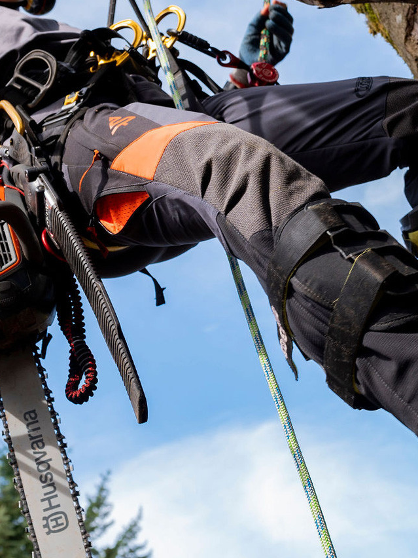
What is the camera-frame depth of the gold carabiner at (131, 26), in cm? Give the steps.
Edge pixels: (115, 23), (140, 45)
True size across the line of sight: about 13.2 cm
Size in the image = sqrt((140 - 115)^2 + (45 - 23)^2) = 33 px
Focal length: about 790 px
Depth = focal length * true size / size in the image = 790 * 13.2 / 33 = 316.0 cm
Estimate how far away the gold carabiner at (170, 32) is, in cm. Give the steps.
Edge pixels: (170, 5), (170, 49)
True size across the line of sight: about 17.5 cm
Size in the image = 49 - 5 = 44 px
Depth = focal length * true size / size in the image = 790 * 17.5 / 44 = 314.2 cm
